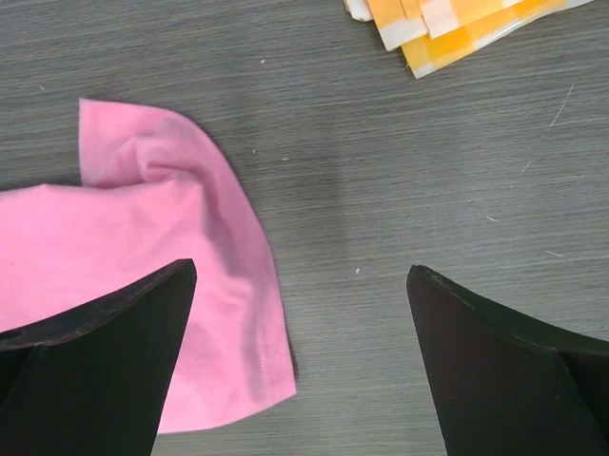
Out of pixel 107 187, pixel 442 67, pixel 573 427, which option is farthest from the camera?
pixel 107 187

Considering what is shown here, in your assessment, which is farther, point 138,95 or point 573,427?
point 138,95

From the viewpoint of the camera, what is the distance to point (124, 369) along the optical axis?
0.306 feet

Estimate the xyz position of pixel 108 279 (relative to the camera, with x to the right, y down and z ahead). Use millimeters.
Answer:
(-134, 35, 251)

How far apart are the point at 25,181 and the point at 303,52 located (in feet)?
0.71

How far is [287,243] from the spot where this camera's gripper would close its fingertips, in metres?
0.11

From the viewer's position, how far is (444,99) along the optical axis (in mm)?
236

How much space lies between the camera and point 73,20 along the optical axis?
0.24 meters

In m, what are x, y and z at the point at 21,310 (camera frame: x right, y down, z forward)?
(-0.203, 0.059, 0.263)

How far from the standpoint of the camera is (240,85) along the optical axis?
24.3 centimetres

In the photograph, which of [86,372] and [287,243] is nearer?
[86,372]

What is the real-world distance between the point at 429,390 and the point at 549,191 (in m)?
0.16

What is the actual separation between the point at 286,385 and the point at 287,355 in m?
0.02

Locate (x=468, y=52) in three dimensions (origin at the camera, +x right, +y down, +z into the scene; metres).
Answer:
(0.097, -0.104, 0.220)

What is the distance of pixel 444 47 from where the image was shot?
0.22 m

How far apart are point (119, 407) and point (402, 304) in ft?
0.67

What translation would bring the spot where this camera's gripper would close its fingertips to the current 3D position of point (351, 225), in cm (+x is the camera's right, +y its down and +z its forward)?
(3.4, -1.9, 10.4)

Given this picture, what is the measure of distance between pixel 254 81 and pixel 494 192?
0.17m

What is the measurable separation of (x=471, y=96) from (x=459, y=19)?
4.6 centimetres

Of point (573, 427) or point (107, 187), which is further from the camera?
point (107, 187)

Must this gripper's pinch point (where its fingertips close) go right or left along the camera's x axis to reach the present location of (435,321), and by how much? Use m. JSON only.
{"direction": "right", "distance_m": 0.044}

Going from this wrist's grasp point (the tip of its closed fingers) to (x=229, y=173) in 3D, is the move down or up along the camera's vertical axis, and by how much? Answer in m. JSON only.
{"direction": "up", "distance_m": 0.055}

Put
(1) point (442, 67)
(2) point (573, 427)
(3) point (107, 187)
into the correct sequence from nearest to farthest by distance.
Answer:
(2) point (573, 427)
(1) point (442, 67)
(3) point (107, 187)

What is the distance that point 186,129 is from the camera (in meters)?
0.25

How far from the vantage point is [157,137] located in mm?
247

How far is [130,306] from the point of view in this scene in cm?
9.6

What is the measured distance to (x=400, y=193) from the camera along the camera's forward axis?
0.811 ft
